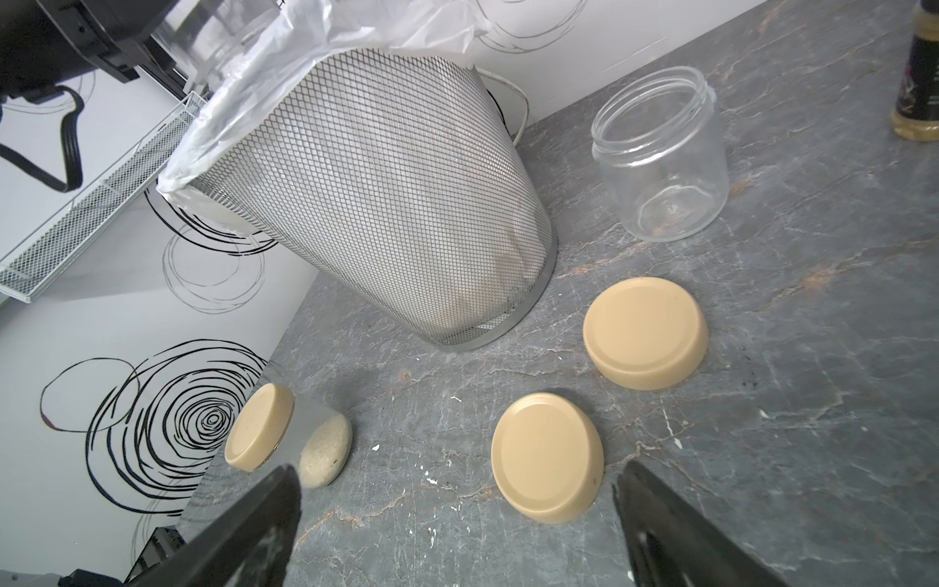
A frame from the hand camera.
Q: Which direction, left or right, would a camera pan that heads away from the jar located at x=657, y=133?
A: left
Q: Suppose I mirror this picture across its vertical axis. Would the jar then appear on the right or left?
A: left
